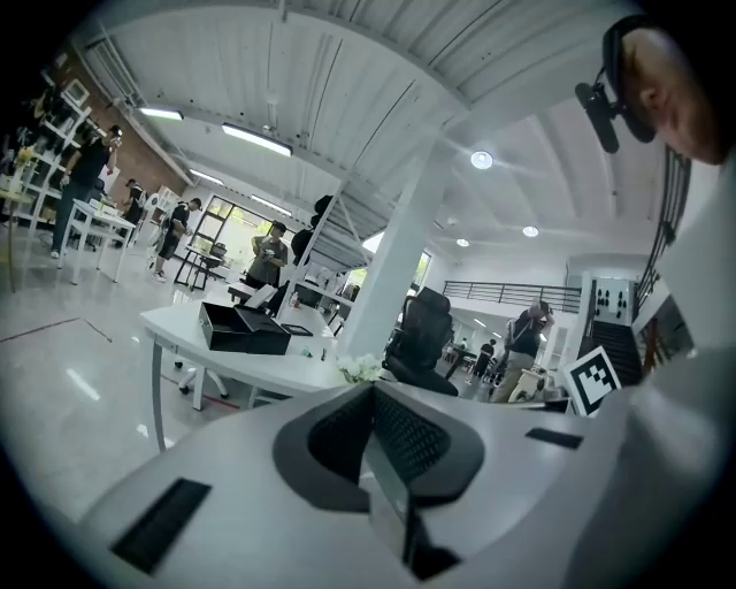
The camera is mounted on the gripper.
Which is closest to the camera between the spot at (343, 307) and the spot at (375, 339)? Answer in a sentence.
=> Looking at the spot at (343, 307) and the spot at (375, 339), the camera sits closer to the spot at (375, 339).
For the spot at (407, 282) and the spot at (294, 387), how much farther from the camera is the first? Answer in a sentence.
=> Compared with the spot at (294, 387), the spot at (407, 282) is farther from the lens by 2.3 feet.
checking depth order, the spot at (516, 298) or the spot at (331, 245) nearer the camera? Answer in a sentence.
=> Of the spot at (516, 298) and the spot at (331, 245), the one in front from the camera's view is the spot at (331, 245).
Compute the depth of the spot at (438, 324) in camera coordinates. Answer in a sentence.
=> The range from the camera to the spot at (438, 324) is 5.0 feet.
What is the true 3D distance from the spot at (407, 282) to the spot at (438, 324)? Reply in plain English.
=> Straight-line distance, the spot at (407, 282) to the spot at (438, 324): 2.2 feet.
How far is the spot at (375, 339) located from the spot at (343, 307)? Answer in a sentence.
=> The actual distance between the spot at (375, 339) and the spot at (343, 307) is close to 3.9 feet.
